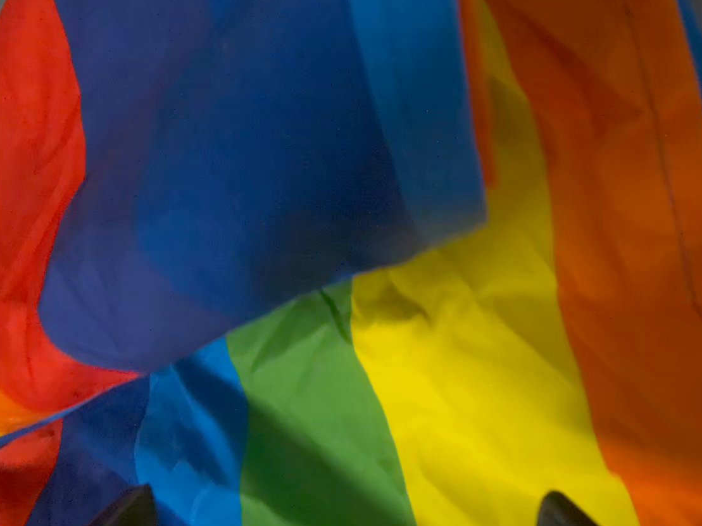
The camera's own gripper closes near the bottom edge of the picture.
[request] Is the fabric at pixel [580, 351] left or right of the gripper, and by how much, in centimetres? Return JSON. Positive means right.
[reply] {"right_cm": 6.5}
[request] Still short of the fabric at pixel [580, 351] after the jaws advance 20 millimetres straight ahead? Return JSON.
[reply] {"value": true}
